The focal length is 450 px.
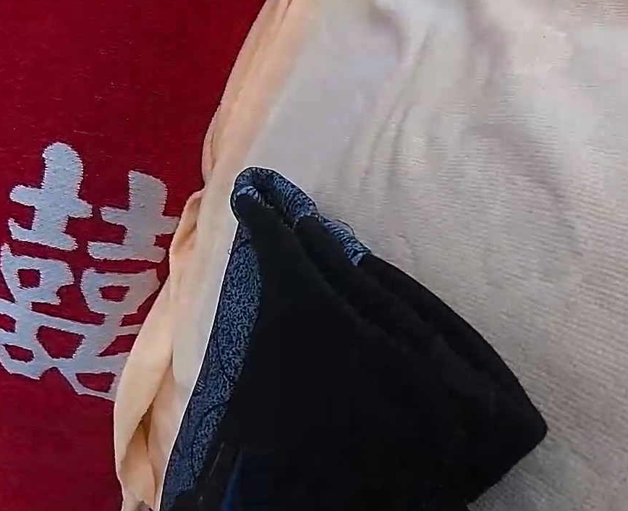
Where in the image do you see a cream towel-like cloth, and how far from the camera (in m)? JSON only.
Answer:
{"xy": [616, 209], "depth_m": 0.083}

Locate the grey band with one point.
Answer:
(218, 354)

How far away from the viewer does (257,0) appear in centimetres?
25.7

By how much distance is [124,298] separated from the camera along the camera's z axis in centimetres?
29.1

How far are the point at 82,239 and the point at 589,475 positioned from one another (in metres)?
0.29

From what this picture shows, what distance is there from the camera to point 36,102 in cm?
22.9

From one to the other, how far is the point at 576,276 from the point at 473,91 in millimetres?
73

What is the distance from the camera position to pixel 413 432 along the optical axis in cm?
9.8

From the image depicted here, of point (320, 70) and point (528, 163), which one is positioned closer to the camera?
point (528, 163)

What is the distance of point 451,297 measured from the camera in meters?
0.12

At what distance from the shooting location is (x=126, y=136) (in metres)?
0.25

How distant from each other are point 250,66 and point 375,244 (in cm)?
17.3

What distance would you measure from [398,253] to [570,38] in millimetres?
90

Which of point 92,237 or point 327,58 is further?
point 92,237

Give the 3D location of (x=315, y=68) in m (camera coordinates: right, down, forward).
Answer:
(0.001, -0.104, 0.230)

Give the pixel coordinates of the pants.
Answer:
[349, 390]

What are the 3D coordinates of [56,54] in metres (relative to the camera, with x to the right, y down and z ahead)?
(-0.155, -0.132, 0.222)

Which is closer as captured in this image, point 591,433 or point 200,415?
point 591,433

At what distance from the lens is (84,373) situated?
295 mm

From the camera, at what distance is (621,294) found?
7.7cm
